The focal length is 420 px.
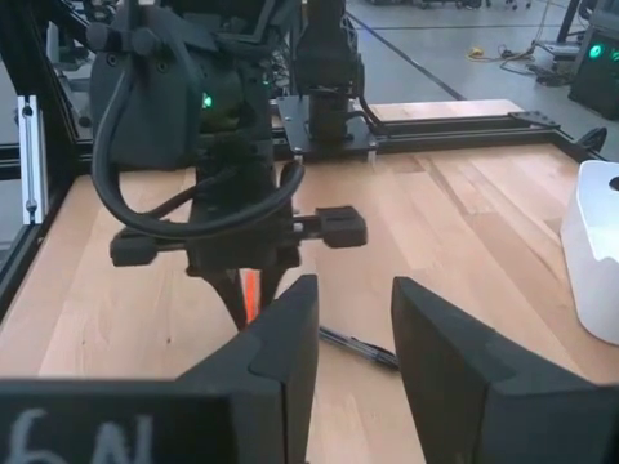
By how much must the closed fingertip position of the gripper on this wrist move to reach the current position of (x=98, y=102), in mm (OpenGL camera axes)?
(-117, 82, -100)

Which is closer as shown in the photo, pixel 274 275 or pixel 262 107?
pixel 262 107

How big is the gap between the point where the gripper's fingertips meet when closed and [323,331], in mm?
257

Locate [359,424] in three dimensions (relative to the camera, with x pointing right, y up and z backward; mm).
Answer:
(35, -136, -296)

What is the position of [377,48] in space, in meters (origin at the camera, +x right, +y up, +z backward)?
(0.701, 1.897, -4.312)

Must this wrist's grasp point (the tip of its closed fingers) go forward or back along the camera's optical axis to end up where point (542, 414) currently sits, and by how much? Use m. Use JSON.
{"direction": "back", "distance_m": 0.061}

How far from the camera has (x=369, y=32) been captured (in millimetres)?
4690

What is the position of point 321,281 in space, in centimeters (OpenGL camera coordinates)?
(1.2, -4.8, -41.2)

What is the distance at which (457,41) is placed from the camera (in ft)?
15.083

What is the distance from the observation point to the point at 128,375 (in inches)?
12.90

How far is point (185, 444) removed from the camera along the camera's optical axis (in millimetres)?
35

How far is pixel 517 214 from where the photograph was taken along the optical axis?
1.666 feet

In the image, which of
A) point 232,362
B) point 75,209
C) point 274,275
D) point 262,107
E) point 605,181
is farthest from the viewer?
point 75,209

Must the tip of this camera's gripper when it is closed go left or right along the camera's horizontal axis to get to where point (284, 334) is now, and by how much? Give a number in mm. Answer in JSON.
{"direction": "left", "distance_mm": 18}

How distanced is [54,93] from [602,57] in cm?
375.2

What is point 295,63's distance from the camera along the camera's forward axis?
0.525 m

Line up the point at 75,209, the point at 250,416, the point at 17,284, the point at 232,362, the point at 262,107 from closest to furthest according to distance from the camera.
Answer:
the point at 250,416
the point at 232,362
the point at 262,107
the point at 17,284
the point at 75,209

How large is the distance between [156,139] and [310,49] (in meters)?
0.366

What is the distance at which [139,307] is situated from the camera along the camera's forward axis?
384 mm

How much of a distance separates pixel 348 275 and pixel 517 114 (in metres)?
0.494

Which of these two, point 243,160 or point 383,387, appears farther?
point 383,387

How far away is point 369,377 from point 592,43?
3866 millimetres

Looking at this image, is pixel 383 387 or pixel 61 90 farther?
pixel 61 90

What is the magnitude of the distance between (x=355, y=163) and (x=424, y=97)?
2.879m

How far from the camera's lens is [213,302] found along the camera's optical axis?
38.9 cm

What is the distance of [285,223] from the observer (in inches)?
9.98
